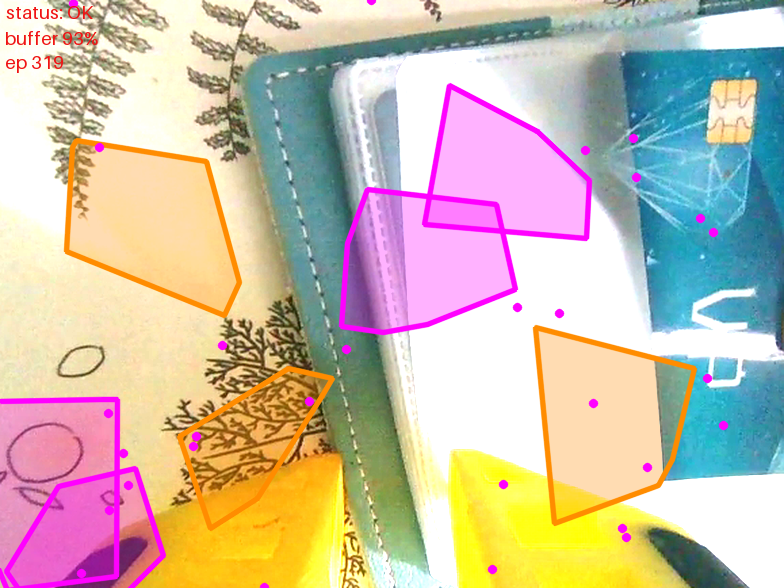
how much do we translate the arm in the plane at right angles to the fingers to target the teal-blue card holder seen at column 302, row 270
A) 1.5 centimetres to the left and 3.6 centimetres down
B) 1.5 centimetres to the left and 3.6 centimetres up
B

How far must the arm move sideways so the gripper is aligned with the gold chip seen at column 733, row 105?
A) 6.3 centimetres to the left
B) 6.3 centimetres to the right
B

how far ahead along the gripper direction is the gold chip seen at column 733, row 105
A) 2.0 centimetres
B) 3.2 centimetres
B

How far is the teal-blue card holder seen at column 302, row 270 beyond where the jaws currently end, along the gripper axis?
0.9 centimetres.

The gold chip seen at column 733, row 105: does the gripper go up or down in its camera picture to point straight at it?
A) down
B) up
B

